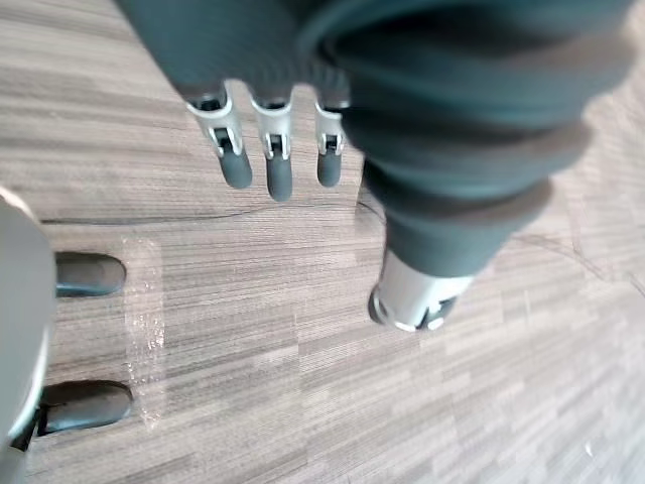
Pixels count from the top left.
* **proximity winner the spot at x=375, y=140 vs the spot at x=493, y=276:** the spot at x=375, y=140
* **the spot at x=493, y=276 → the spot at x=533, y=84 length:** 44.6 inches
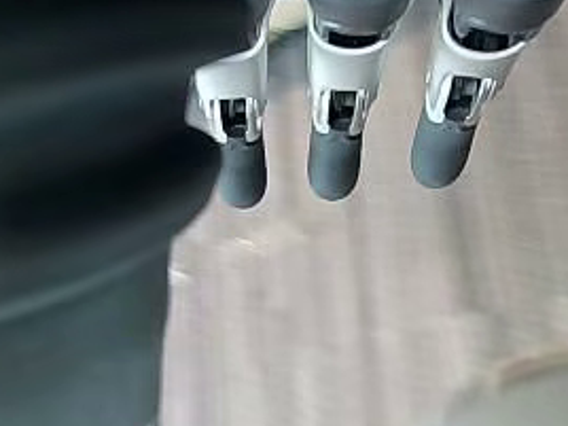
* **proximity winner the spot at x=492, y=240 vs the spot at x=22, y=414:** the spot at x=22, y=414
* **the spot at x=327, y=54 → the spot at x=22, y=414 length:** 4.2 inches
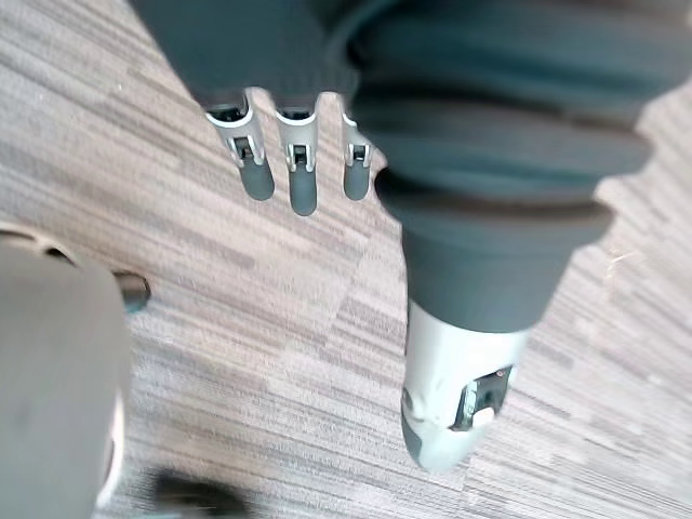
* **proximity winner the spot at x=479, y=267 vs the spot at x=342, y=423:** the spot at x=479, y=267
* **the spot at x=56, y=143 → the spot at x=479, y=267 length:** 23.5 inches
